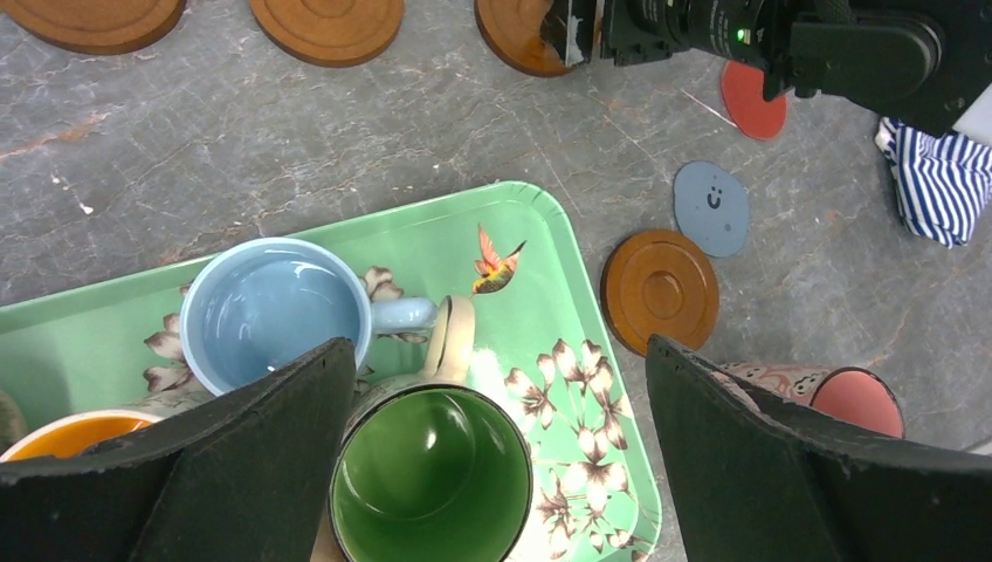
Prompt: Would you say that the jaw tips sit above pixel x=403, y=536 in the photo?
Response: Yes.

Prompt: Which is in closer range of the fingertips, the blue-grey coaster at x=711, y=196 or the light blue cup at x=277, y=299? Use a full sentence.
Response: Between the blue-grey coaster at x=711, y=196 and the light blue cup at x=277, y=299, the end effector is closest to the light blue cup.

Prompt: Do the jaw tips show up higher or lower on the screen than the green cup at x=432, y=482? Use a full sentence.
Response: In the image, the jaw tips appear higher than the green cup at x=432, y=482.

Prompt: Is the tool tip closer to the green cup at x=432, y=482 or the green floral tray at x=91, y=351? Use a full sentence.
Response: Of the green cup at x=432, y=482 and the green floral tray at x=91, y=351, the one with less distance to the fingertips is the green cup.

